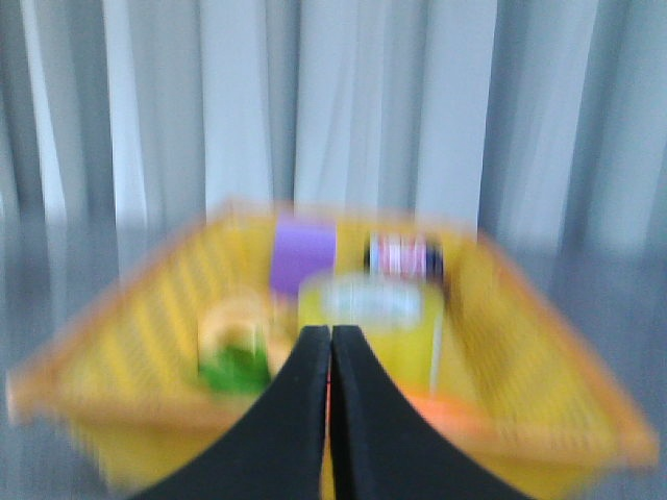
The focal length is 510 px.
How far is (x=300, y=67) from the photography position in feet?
2.293

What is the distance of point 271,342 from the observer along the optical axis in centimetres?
35.1

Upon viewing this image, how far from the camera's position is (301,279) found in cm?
48.8

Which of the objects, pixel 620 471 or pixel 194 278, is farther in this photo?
pixel 194 278

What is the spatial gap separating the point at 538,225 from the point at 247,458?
773 millimetres

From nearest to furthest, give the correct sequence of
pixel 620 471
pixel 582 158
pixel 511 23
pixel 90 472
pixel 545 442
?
pixel 545 442 → pixel 90 472 → pixel 620 471 → pixel 511 23 → pixel 582 158

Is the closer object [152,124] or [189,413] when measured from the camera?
[189,413]

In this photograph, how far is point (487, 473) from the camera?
0.061 metres

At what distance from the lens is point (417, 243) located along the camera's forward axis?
0.532 m

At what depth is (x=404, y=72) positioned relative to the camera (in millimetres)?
715

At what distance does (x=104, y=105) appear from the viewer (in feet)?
2.392

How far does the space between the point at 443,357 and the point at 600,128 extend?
20.52 inches

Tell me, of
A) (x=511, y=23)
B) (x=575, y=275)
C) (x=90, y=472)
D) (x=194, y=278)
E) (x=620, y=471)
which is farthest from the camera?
(x=511, y=23)

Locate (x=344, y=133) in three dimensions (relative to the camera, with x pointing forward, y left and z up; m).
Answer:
(0.721, -0.020, 0.147)

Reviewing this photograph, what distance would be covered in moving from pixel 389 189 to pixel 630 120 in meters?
0.338

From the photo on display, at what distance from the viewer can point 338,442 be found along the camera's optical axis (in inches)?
3.88

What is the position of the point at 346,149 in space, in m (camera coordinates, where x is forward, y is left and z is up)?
(0.731, -0.023, 0.126)

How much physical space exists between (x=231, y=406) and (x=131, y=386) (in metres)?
0.105

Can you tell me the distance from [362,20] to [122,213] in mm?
433

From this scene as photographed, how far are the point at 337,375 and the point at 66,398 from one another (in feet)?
0.579

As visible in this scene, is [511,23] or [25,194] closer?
[511,23]

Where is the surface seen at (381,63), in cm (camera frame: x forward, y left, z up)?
(69.0, -7.0, 23.5)

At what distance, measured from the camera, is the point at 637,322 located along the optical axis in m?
0.514
